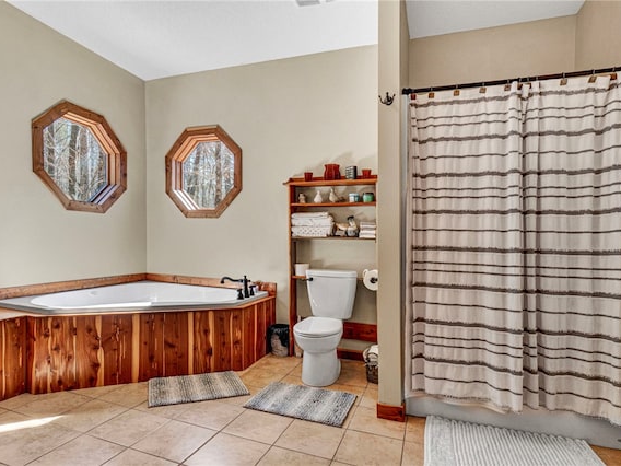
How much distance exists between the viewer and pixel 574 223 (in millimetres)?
2035

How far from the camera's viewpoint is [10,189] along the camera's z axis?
292cm

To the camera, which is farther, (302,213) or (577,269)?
(302,213)

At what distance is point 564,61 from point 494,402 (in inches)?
93.6

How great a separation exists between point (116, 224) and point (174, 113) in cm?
134

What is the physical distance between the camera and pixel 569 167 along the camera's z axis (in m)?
2.05

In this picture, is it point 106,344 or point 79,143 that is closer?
point 106,344

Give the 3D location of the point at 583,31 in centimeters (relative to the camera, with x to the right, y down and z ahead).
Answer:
(184, -136, 258)

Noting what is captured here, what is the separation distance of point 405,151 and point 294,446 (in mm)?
1779

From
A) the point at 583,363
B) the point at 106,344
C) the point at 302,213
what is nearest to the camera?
the point at 583,363

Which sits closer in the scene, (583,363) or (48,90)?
(583,363)

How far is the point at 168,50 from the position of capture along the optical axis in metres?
3.51

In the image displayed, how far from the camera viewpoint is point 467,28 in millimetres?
2853

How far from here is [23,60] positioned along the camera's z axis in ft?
9.84

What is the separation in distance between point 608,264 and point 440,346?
955mm

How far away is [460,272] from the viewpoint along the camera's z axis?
2191mm

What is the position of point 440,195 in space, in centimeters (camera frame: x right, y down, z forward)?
(75, -22, 222)

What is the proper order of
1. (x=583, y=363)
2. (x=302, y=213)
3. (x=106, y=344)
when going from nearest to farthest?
1. (x=583, y=363)
2. (x=106, y=344)
3. (x=302, y=213)

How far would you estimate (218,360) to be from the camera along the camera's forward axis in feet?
9.88

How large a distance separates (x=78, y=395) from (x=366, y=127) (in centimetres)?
305

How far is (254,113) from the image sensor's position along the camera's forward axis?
376 cm

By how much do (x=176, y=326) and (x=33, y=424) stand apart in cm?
102

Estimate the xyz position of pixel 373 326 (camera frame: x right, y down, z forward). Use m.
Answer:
(0.55, 0.82, 3.32)
